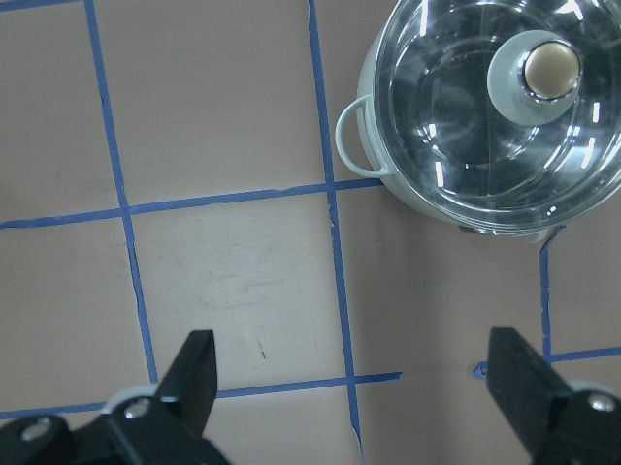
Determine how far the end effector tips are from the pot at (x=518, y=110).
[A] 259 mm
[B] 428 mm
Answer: [A]
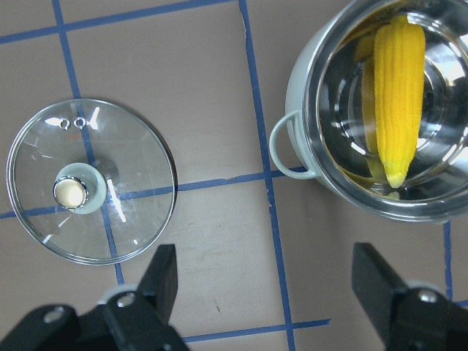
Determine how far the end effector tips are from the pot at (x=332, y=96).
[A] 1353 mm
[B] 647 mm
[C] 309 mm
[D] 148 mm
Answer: [C]
